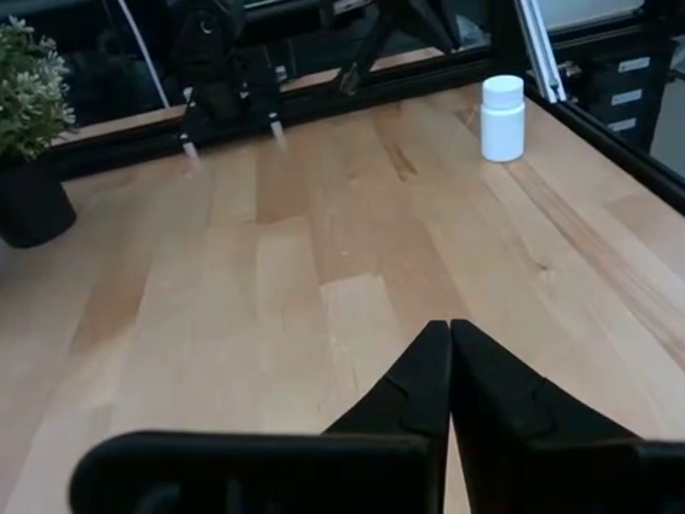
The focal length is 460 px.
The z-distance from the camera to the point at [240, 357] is 0.32 meters.
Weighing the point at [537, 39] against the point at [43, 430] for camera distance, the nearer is the point at [43, 430].
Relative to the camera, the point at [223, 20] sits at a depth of 0.51 meters.
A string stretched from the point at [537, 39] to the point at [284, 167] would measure 0.33 meters.
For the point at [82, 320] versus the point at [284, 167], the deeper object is the point at [284, 167].
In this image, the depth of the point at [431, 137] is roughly 0.50 meters.
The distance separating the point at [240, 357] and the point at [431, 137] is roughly 0.32 meters.
